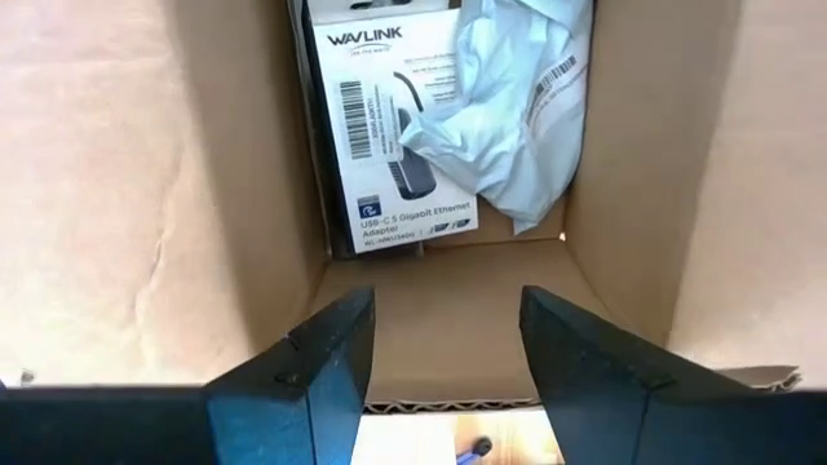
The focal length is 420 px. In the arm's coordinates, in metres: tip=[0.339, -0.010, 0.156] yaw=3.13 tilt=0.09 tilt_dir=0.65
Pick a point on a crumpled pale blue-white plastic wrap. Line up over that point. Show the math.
Crumpled pale blue-white plastic wrap: pixel (511, 109)
Going straight down, the gripper lands at: (448, 161)
Offset right in the image: about 0.036 m
Offset up in the image: about 0.030 m
Image right, in the arm's axes = (cos(yaw), sin(yaw)) = (cos(3.13), sin(3.13)) = (-1.000, 0.012)
Image up, in the arm's axes = (-sin(yaw), cos(yaw)) = (-0.012, -1.000)
Move = offset right * image right + offset up * image up = 0.036 * (-1.000, 0.012) + 0.030 * (-0.012, -1.000) = (-0.036, -0.030) m
Goal = tip + move = (0.339, -0.010) + (-0.036, -0.030) = (0.303, -0.040) m
Distance to move = sqrt((-0.036)^2 + (-0.030)^2) = 0.047 m
Lined up to begin with (within 0.02 m)? 0.047 >= 0.02, so no
